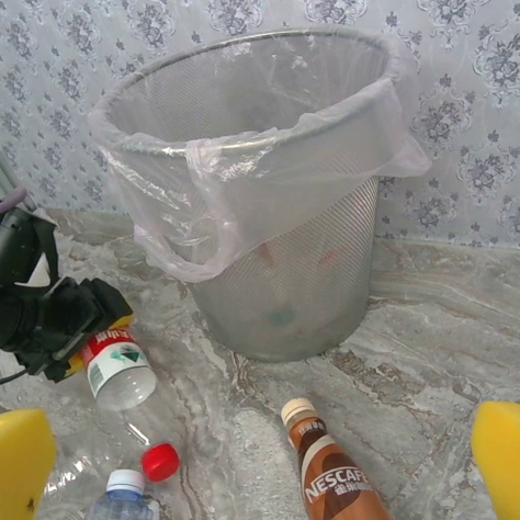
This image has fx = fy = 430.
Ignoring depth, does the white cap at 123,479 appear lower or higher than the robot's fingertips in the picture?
lower
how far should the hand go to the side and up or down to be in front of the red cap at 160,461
85 millimeters left; 242 millimeters down
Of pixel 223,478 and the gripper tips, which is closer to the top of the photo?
the gripper tips
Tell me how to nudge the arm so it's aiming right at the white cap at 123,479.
118 millimeters left; 256 millimeters down
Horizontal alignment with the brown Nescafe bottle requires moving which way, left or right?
right
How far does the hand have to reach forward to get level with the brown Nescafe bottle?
140 millimeters
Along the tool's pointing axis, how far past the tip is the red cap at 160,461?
193 millimeters
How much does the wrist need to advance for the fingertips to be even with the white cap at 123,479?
185 millimeters
